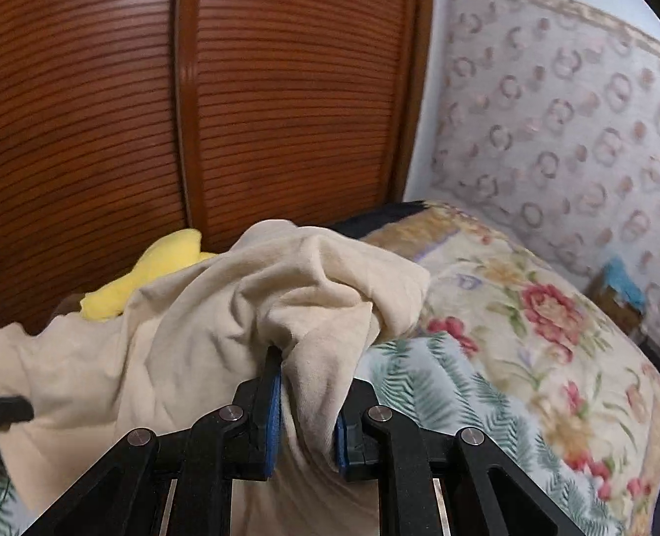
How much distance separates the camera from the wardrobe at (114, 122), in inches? 17.5 in, roughly.
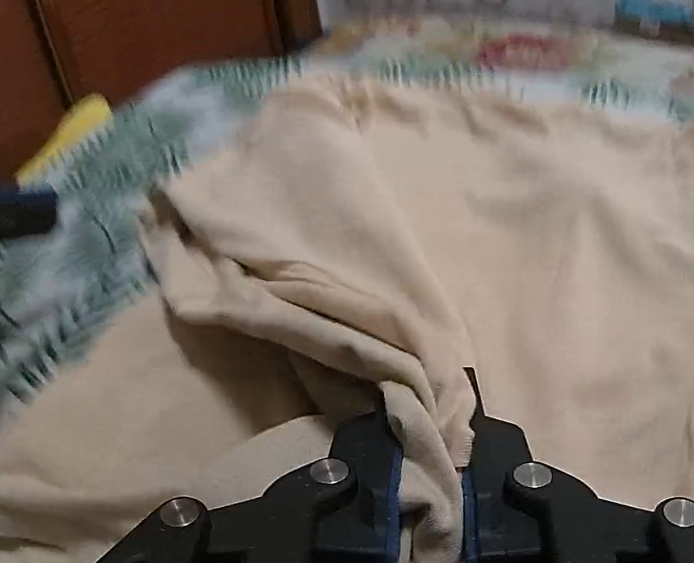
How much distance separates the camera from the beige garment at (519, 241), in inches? 8.2 in, roughly.
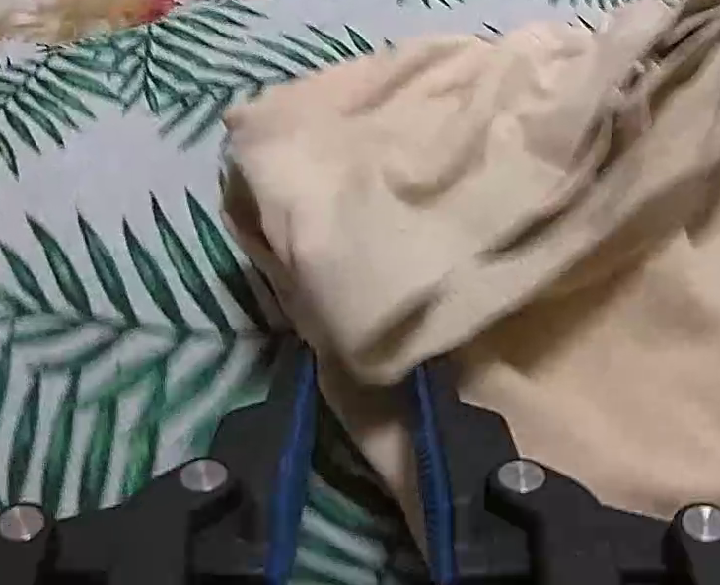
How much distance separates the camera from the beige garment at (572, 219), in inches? 5.2 in, roughly.
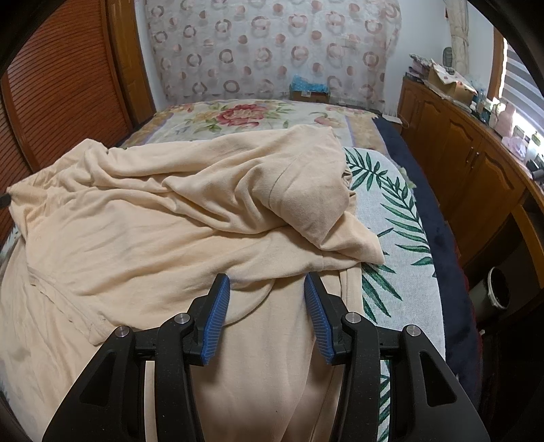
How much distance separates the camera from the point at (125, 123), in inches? 38.5 in, roughly.
